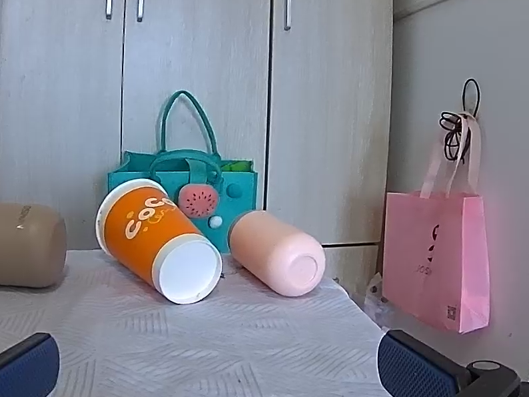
Q: When pixel columns are numbered from the right, which object has the smaller column index, the orange cup at (142,227) or the pink cup at (271,248)?
[A] the orange cup
[B] the pink cup
A: [B] the pink cup
Q: In Hebrew reading order, which of the pink cup at (271,248) or the orange cup at (142,227) would be read last?
[A] the pink cup
[B] the orange cup
A: [B] the orange cup
